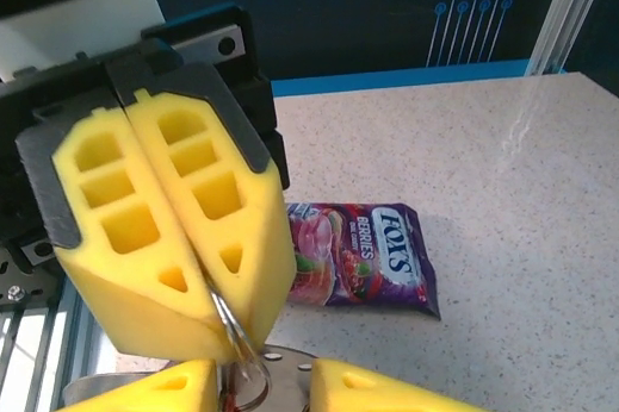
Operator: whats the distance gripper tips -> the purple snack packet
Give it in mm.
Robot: 335
